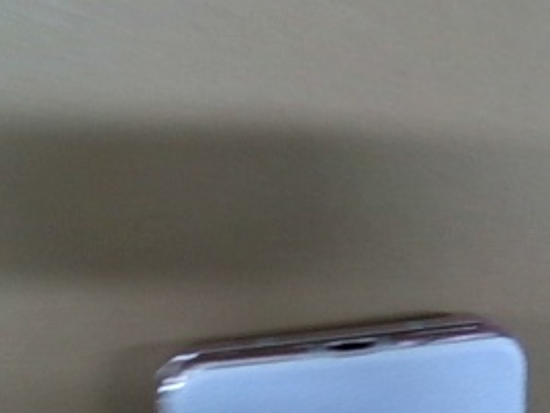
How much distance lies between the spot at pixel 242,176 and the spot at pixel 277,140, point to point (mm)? 10
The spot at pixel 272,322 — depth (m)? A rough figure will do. 0.17
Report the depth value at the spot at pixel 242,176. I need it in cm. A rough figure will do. 16
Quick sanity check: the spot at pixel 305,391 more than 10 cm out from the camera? Yes
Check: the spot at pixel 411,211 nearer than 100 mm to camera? No
